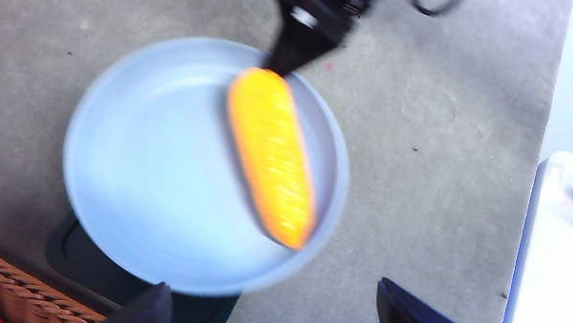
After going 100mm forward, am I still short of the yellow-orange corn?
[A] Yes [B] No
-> A
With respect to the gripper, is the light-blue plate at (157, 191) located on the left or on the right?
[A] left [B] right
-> A
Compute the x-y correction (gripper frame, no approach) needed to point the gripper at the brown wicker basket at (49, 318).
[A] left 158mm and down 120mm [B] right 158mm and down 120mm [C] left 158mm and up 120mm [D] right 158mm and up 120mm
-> A
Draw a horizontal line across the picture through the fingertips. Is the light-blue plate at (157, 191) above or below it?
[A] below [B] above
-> B
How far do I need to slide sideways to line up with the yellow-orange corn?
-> left 9mm
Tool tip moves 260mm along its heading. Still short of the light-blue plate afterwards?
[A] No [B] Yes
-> A
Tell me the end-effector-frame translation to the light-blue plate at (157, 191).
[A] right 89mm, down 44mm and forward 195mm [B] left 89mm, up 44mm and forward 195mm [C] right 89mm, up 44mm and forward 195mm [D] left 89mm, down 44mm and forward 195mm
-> D
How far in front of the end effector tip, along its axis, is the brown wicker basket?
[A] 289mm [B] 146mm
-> B
